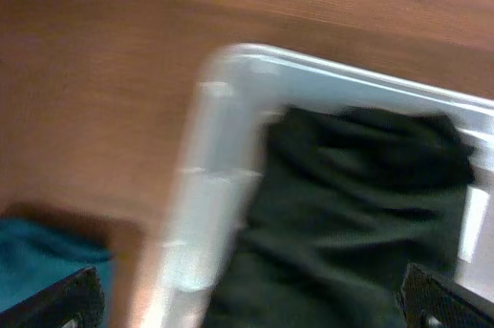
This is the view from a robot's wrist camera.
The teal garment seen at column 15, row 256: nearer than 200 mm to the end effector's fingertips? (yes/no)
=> no
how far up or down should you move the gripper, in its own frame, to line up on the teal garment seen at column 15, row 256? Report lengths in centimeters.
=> down by 14.6
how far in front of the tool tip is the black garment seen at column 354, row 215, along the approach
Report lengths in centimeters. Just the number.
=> 13.5
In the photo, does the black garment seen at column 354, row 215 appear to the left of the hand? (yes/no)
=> no
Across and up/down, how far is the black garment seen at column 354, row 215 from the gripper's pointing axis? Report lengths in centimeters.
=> right by 7.9; down by 6.6
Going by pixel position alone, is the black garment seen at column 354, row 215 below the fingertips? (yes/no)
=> no
